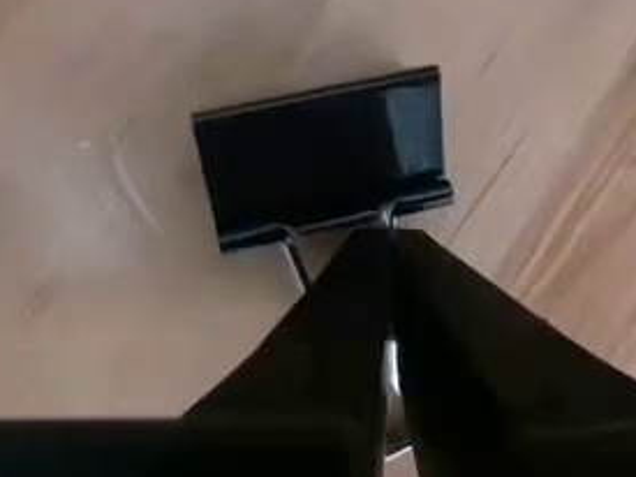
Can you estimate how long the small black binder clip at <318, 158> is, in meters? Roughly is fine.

0.03 m

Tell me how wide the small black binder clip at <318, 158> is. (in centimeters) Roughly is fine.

2 cm

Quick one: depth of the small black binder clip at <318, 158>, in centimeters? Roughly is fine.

10 cm

